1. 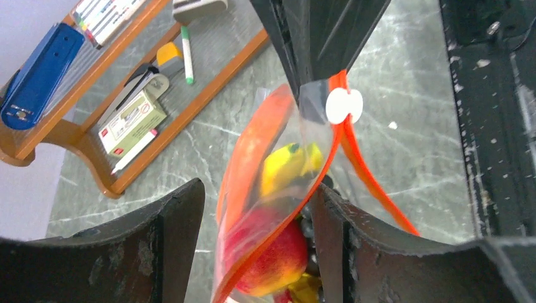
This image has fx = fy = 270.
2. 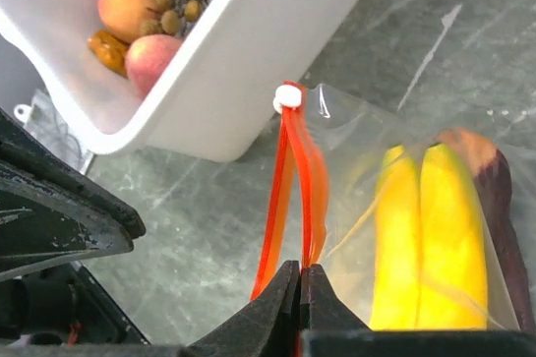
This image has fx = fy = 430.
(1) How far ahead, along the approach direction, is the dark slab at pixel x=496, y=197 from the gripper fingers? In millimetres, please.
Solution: 117 mm
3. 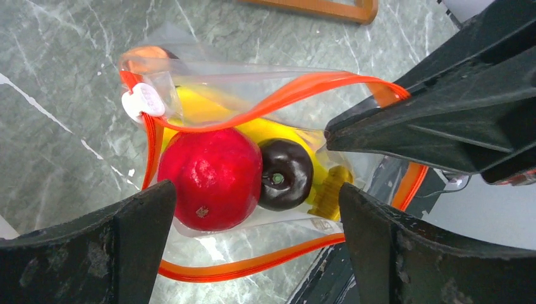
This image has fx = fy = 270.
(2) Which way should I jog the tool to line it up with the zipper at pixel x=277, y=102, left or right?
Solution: Right
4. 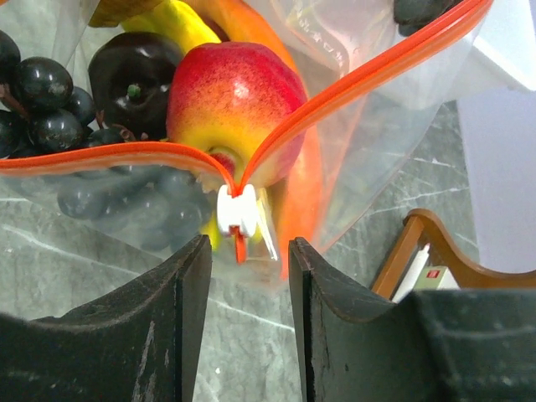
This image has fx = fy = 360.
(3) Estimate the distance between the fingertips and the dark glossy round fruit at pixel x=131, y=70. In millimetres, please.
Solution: 115 mm
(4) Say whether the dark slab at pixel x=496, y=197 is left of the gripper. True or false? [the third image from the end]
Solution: False
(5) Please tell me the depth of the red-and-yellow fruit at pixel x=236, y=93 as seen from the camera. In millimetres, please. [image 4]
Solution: 156 mm
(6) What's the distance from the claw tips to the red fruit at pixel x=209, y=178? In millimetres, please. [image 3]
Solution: 27 mm
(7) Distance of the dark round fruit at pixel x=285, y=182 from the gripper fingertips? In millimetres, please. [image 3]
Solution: 52 mm
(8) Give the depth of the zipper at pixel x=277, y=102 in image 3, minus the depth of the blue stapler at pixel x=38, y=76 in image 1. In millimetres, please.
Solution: -247 mm
